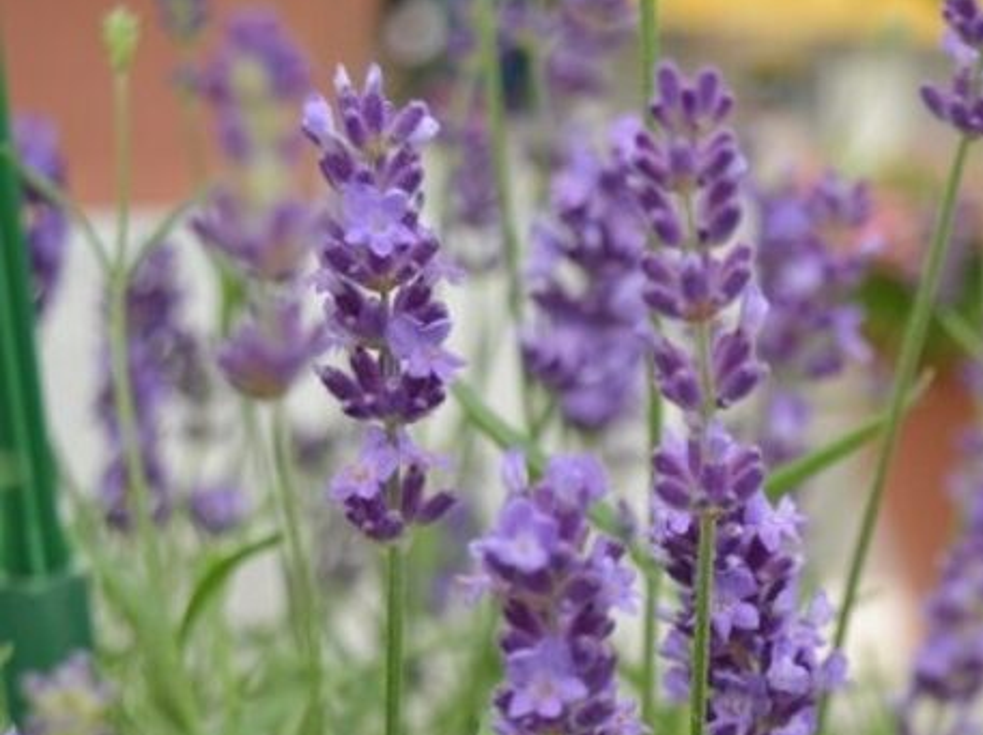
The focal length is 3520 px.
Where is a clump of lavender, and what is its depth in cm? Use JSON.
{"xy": [383, 299], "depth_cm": 36.4}
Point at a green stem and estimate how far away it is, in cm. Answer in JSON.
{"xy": [870, 512], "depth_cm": 43.8}
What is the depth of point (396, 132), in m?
0.367
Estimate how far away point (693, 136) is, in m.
0.355
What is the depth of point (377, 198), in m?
0.359
